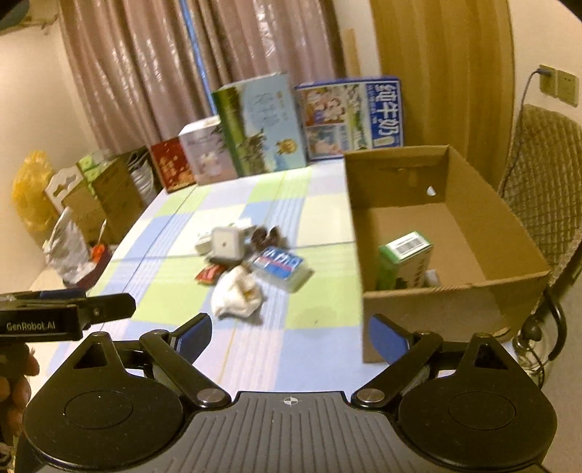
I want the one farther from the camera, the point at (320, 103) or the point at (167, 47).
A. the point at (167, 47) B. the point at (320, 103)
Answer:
A
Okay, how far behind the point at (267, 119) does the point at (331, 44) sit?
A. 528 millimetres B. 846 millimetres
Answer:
A
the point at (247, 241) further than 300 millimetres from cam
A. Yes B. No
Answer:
A
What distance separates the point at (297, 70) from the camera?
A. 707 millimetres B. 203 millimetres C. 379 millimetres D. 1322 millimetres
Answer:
D
